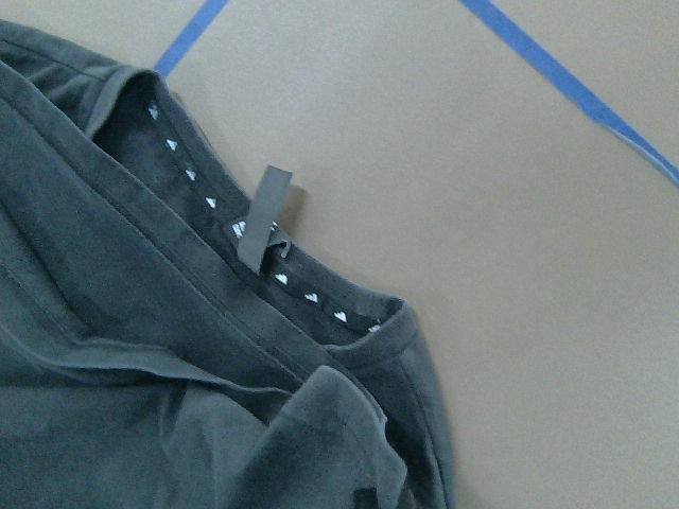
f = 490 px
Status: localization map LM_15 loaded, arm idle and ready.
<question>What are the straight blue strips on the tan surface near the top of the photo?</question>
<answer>They look like strips of blue tape.</answer>
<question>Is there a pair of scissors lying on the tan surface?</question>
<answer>No, there isn't</answer>
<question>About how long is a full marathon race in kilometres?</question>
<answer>About 42 kilometres</answer>
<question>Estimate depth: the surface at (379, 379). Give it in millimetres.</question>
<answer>Somewhere near 248 millimetres.</answer>
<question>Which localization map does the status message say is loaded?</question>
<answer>The loaded localization map is LM_15.</answer>
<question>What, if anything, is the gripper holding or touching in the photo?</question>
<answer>Nothing that can be seen</answer>
